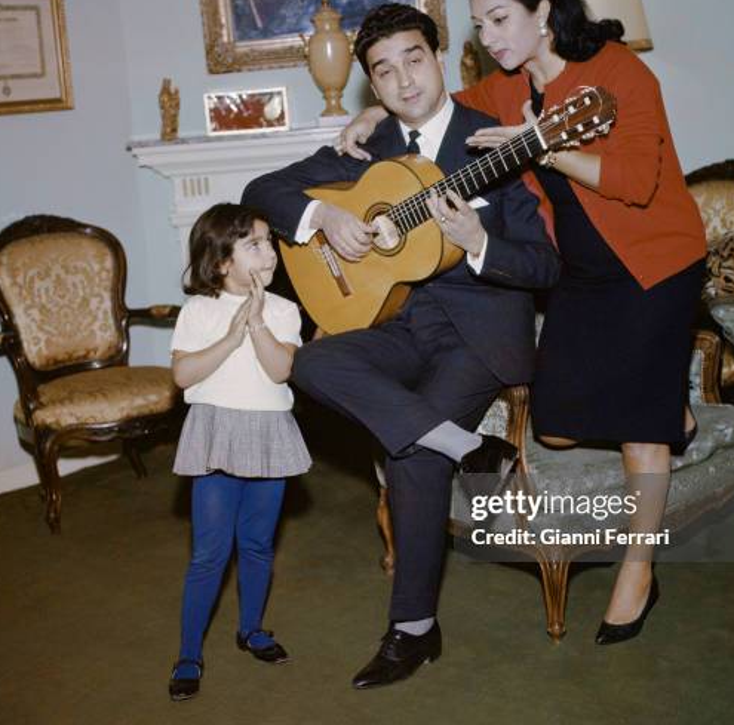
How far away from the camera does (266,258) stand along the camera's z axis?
2.70m

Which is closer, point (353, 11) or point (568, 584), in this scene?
point (568, 584)

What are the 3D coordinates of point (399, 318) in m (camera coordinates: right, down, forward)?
(0.09, -0.12, 3.04)

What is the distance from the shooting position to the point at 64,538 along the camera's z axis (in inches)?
156

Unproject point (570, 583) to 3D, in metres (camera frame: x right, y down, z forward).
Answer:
(0.58, 0.63, 3.31)

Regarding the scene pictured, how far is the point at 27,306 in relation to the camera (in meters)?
4.32

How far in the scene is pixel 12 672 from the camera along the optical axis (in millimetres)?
2996

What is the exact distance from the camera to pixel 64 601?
3.43 m

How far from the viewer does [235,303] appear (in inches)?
107

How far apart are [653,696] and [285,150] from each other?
9.25 feet

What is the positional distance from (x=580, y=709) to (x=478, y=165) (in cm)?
128

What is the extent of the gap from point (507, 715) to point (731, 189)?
2430mm

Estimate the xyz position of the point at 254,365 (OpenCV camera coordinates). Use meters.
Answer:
(-0.26, 0.01, 2.70)

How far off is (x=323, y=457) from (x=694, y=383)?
1.65 m

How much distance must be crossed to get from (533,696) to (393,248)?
113 centimetres

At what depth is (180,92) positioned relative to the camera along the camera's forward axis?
15.9 feet

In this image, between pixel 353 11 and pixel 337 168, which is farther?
pixel 353 11

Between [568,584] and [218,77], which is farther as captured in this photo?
[218,77]

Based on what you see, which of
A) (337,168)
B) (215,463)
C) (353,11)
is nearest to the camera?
(215,463)

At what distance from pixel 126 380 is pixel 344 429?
1.14 metres

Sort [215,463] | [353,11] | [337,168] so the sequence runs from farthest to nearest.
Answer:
[353,11]
[337,168]
[215,463]

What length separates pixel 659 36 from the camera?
4.58m

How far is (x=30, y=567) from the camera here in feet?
12.2
